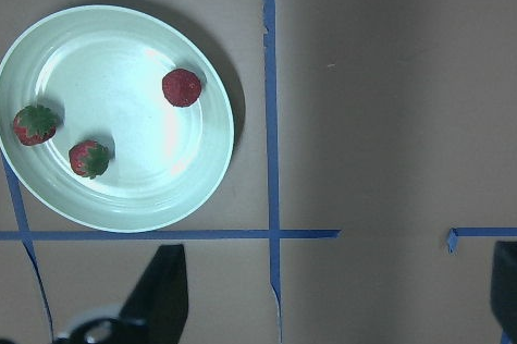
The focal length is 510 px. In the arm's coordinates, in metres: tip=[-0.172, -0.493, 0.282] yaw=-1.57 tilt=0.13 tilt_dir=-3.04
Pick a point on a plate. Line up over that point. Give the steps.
Plate: pixel (93, 62)
Going straight down, the gripper lands at: (316, 66)
Offset right in the picture ≈ -0.184 m
Offset up in the picture ≈ 0.009 m
Picture right, in the arm's axes = (cos(yaw), sin(yaw)) = (cos(-1.57), sin(-1.57)) = (0.001, -1.000)
Picture up, in the arm's axes = (-sin(yaw), cos(yaw)) = (1.000, 0.001)
Move = offset right × picture right + offset up × picture up = -0.184 × (0.001, -1.000) + 0.009 × (1.000, 0.001) = (0.009, 0.184) m
New position = tip + move = (-0.172, -0.493) + (0.009, 0.184) = (-0.163, -0.309) m
Length of the move = √(0.009² + 0.184²) = 0.184 m
Already lined up (within 0.02 m)? 0.184 ≥ 0.02, so no
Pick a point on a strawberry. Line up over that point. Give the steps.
Strawberry: pixel (35, 123)
Going straight down, the gripper lands at: (316, 66)
Offset right in the picture ≈ -0.229 m
Offset up in the picture ≈ -0.035 m
Picture right, in the arm's axes = (cos(yaw), sin(yaw)) = (cos(-1.57), sin(-1.57)) = (0.001, -1.000)
Picture up, in the arm's axes = (-sin(yaw), cos(yaw)) = (1.000, 0.001)
Move = offset right × picture right + offset up × picture up = -0.229 × (0.001, -1.000) + (-0.035) × (1.000, 0.001) = (-0.035, 0.229) m
New position = tip + move = (-0.172, -0.493) + (-0.035, 0.229) = (-0.207, -0.264) m
Length of the move = √((-0.035)² + 0.229²) = 0.232 m
Already lined up (within 0.02 m)? 0.232 ≥ 0.02, so no
